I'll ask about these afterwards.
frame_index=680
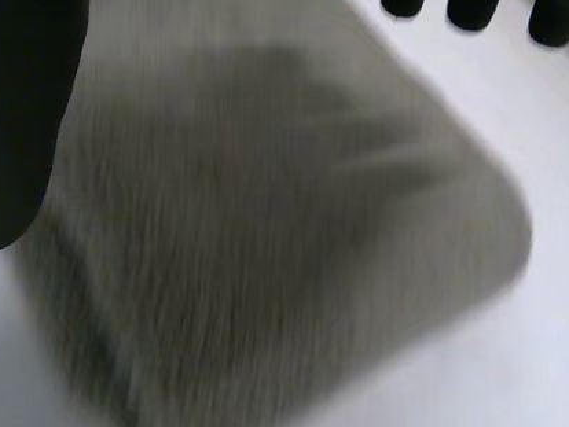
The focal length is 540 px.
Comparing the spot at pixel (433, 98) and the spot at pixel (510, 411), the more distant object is the spot at pixel (433, 98).
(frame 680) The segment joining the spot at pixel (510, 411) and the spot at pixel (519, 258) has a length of 3.5 in.
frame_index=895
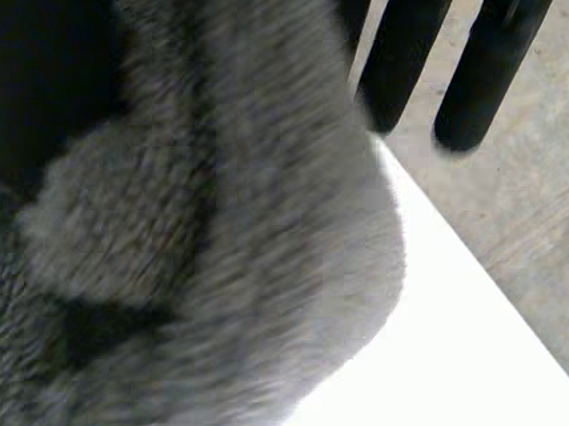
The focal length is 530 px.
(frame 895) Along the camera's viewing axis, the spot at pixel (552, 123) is 23.6 in out.
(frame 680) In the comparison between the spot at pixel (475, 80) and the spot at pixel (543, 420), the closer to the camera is the spot at pixel (543, 420).
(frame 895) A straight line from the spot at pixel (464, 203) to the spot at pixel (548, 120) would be 5.3 in long.
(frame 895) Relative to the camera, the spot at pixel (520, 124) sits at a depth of 24.4 in.
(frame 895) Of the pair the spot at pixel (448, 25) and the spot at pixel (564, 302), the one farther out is the spot at pixel (448, 25).
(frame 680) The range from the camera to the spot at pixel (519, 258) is 11.1 in.
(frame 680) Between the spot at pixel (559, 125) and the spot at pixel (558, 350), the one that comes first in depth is the spot at pixel (558, 350).
